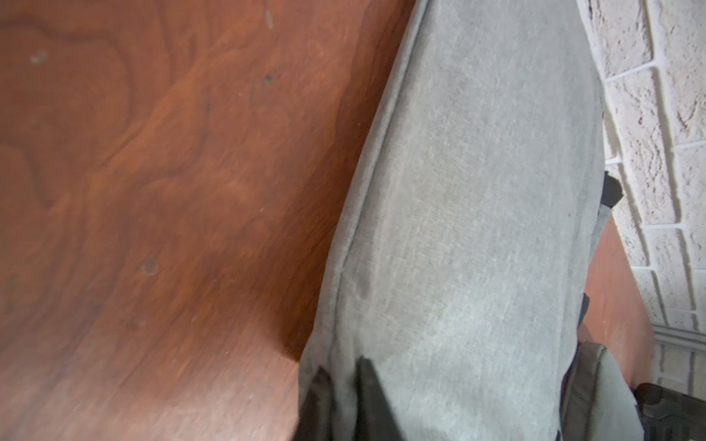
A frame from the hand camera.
Query: Give me the range from the camera to the spot at pixel <532, 288>. Give it in cm. Return JSON.
Result: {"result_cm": 15.7}
Query: How far back from the lens is the spot at pixel <228, 247> in cm? Return JSON.
Result: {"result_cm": 11.1}
Query: How far are the spot at pixel <427, 47> and the spot at pixel <228, 247> from each other in cm? Return JSON.
Result: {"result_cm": 14.0}
Query: Based on this photo, what's the distance between the spot at pixel <407, 233> and the spot at pixel <270, 34> in cm? Return JSON.
Result: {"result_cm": 11.3}
Query: What distance separates the spot at pixel <270, 34> from the camera in cm? Return JSON.
Result: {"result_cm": 12.0}
